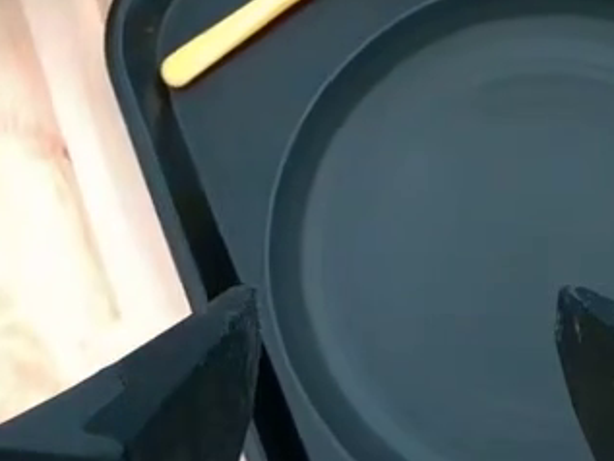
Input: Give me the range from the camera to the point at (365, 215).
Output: 30.5 centimetres
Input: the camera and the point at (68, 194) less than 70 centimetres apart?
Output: yes
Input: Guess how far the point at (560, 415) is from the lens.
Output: 27.6 centimetres
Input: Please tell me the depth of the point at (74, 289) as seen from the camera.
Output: 35.7 centimetres
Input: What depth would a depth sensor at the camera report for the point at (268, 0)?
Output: 33.8 centimetres
